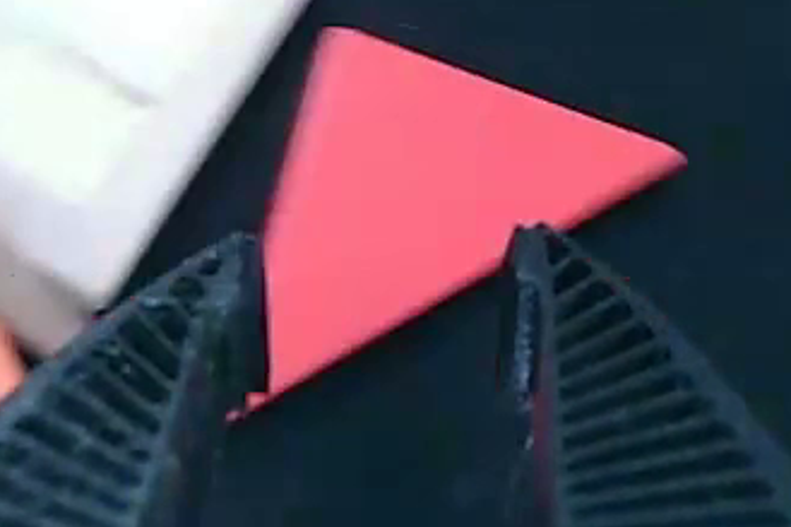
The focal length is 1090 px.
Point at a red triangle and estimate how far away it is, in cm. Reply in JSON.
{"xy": [433, 174], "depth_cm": 17.9}
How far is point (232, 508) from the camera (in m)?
0.158
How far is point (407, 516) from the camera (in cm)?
16.4
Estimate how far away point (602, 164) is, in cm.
18.8
